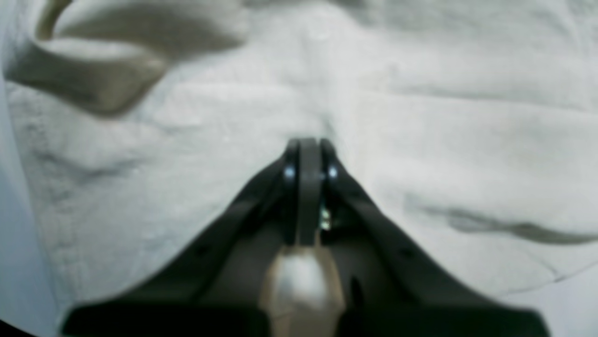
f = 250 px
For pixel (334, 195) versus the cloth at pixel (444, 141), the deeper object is the cloth at pixel (444, 141).
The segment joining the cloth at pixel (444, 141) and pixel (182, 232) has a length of 13.7 cm.
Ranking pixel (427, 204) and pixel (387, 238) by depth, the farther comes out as pixel (427, 204).
